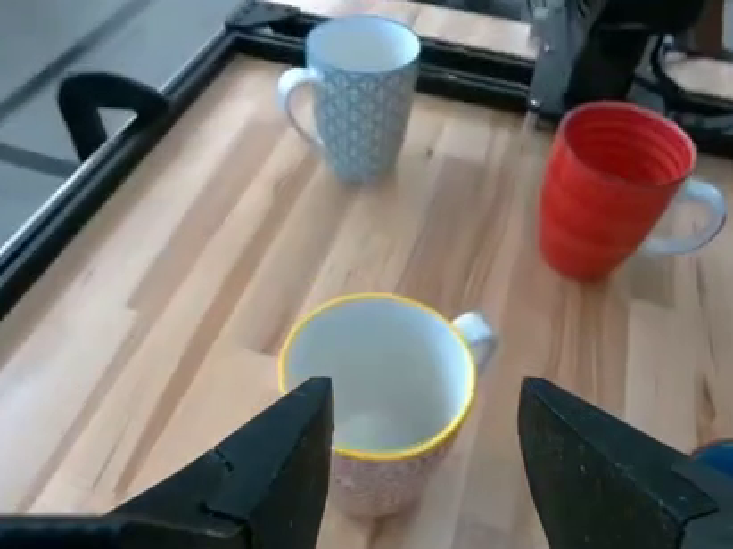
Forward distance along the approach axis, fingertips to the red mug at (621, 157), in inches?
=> ~12.7 in.
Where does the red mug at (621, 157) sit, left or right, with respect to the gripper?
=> Right.
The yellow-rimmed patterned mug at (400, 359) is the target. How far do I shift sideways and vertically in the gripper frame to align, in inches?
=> Left: 0.1 in, down: 2.6 in.
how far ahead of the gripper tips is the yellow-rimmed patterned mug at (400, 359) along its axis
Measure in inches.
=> ~6.2 in.
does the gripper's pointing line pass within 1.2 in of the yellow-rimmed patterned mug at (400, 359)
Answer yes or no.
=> No.
